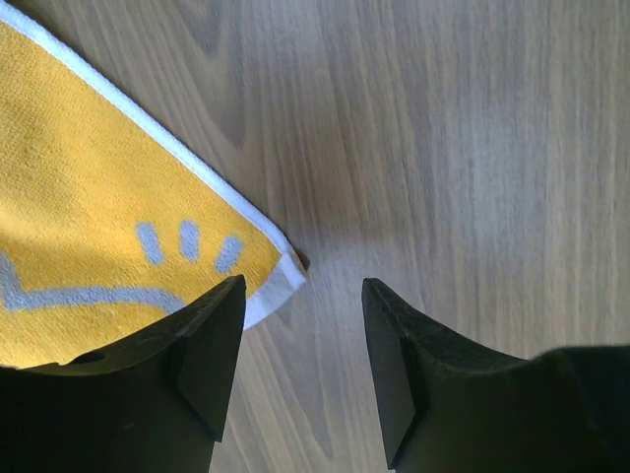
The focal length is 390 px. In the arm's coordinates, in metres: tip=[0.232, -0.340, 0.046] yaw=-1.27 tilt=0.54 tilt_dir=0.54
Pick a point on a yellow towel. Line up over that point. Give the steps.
Yellow towel: pixel (121, 227)
Spot straight below the gripper: (314, 254)
Offset right in the picture ≈ -0.090 m
Offset up in the picture ≈ 0.012 m
Picture right, in the arm's axes = (cos(yaw), sin(yaw)) = (cos(-1.27), sin(-1.27)) = (0.296, -0.955)
Picture up, in the arm's axes = (-sin(yaw), cos(yaw)) = (0.955, 0.296)
Move = offset right × picture right + offset up × picture up = -0.090 × (0.296, -0.955) + 0.012 × (0.955, 0.296) = (-0.015, 0.090) m
Goal = tip + move = (0.232, -0.340) + (-0.015, 0.090) = (0.217, -0.250) m
Length of the move = √((-0.015)² + 0.090²) = 0.091 m
Already lined up (within 0.02 m)? 0.091 ≥ 0.02, so no
